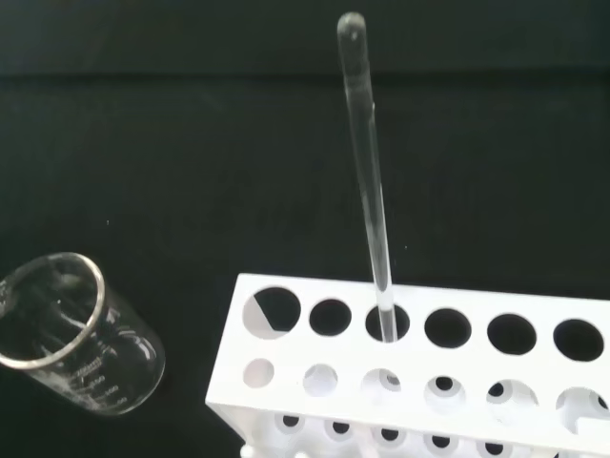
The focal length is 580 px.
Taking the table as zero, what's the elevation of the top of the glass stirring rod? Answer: It reaches 25.0 cm.
